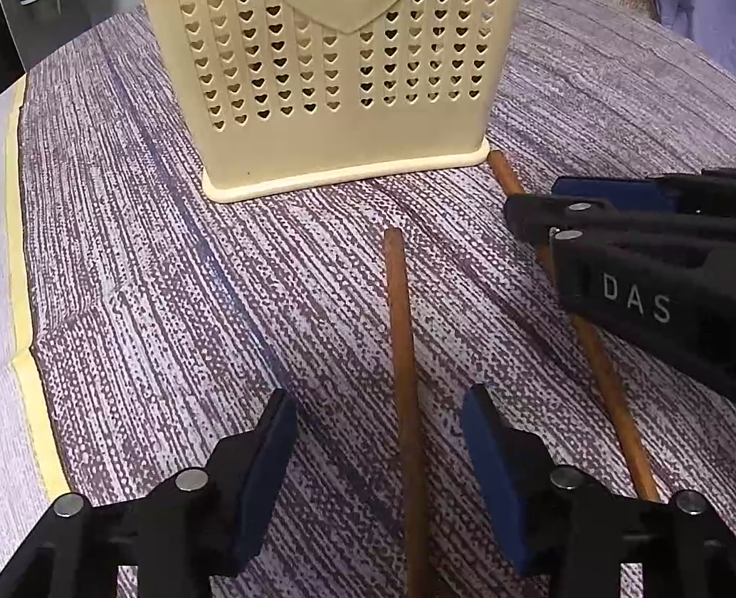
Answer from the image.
Question: Any purple woven tablecloth in view? Reply YES or NO.
Answer: YES

Question: Find the distance between the spot at pixel (705, 438) and the camera.
Answer: around 11.6 centimetres

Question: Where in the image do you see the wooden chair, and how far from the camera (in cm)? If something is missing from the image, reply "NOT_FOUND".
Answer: NOT_FOUND

